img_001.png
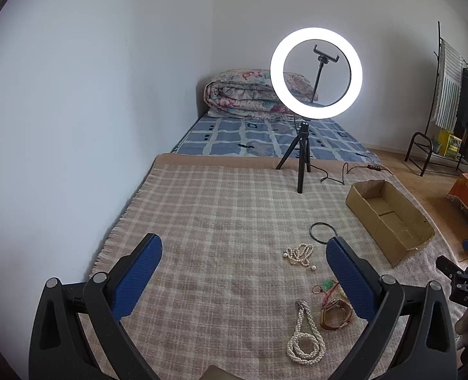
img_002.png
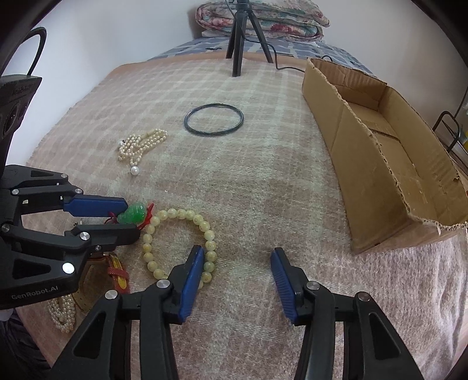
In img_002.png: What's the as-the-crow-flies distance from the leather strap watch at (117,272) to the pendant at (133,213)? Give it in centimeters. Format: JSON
{"estimate_cm": 4.9}
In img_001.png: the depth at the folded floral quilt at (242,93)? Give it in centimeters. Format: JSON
{"estimate_cm": 113.2}
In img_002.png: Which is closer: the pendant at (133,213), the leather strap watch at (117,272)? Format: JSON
{"estimate": "leather strap watch"}
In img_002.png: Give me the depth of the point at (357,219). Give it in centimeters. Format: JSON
{"estimate_cm": 10.8}
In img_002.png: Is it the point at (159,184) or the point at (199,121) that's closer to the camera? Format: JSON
{"estimate": "point at (159,184)"}
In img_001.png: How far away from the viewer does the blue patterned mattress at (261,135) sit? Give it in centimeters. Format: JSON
{"estimate_cm": 95.9}
